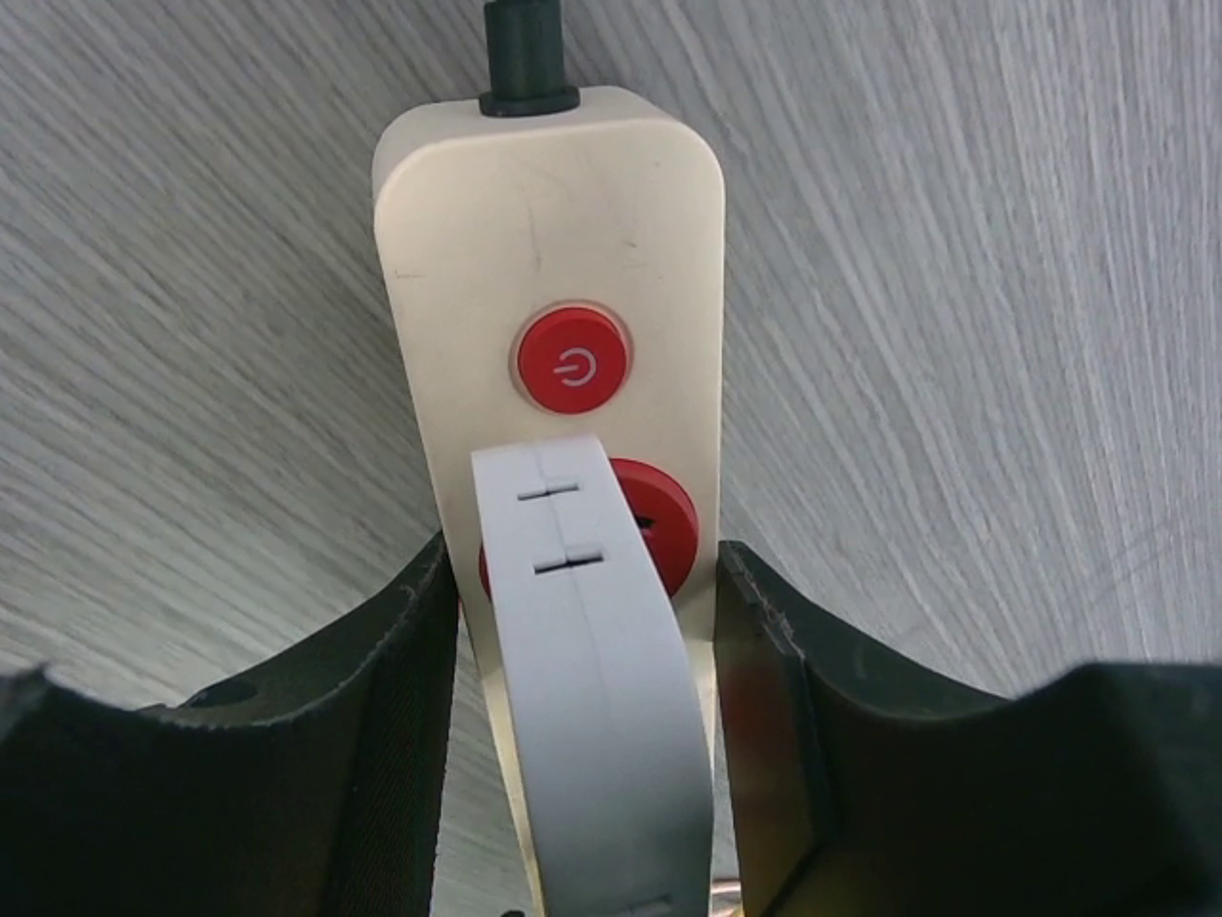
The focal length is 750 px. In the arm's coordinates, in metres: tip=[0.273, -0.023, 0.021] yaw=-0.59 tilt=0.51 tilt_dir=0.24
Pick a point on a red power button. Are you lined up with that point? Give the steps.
Red power button: at (571, 358)
Going straight down, the gripper lands at: (575, 522)
Error right in the picture ~ -0.011 m
Error up in the picture ~ 0.050 m
Picture right, in the arm's axes = (cos(yaw), sin(yaw)) = (cos(-0.59), sin(-0.59)) = (0.831, -0.556)
Picture up, in the arm's axes = (-sin(yaw), cos(yaw)) = (0.556, 0.831)
Move = error right * picture right + error up * picture up = -0.011 * (0.831, -0.556) + 0.050 * (0.556, 0.831) = (0.019, 0.048) m
Goal = tip + move = (0.273, -0.023) + (0.019, 0.048) = (0.292, 0.025) m
Distance to move = sqrt(0.019**2 + 0.048**2) = 0.052 m
Lined up (within 0.02 m)? 0.052 >= 0.02, so no
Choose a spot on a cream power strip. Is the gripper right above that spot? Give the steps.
Cream power strip: at (554, 230)
Going straight down, the gripper lands at: (575, 522)
Error right in the picture ~ -0.012 m
Error up in the picture ~ 0.069 m
Picture right, in the arm's axes = (cos(yaw), sin(yaw)) = (cos(-0.59), sin(-0.59)) = (0.831, -0.556)
Picture up, in the arm's axes = (-sin(yaw), cos(yaw)) = (0.556, 0.831)
Move = error right * picture right + error up * picture up = -0.012 * (0.831, -0.556) + 0.069 * (0.556, 0.831) = (0.028, 0.064) m
Goal = tip + move = (0.273, -0.023) + (0.028, 0.064) = (0.301, 0.041) m
Distance to move = sqrt(0.028**2 + 0.064**2) = 0.070 m
Lined up (within 0.02 m)? 0.070 >= 0.02, so no
